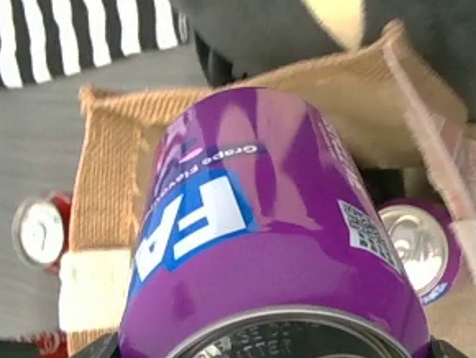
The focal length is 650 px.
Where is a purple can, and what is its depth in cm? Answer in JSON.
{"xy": [276, 345], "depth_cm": 11.3}
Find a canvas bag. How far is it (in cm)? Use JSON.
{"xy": [120, 165], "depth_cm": 30.1}
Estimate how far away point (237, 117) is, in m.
0.17
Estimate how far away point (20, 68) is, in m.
0.65
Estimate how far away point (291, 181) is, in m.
0.14
